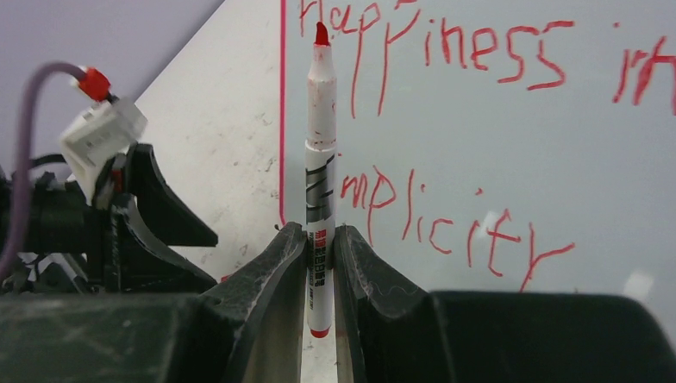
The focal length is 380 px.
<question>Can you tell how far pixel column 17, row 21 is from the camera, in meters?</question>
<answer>About 0.579 m.</answer>
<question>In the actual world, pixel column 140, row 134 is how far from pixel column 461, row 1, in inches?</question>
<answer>Around 9.3 in.</answer>
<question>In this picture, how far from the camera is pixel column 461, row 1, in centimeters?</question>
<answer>About 22.5 cm from the camera.</answer>
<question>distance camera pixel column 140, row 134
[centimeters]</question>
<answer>Approximately 26.9 cm.</answer>
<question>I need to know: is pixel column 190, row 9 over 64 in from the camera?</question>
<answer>no</answer>
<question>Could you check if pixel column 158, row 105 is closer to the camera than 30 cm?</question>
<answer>no</answer>
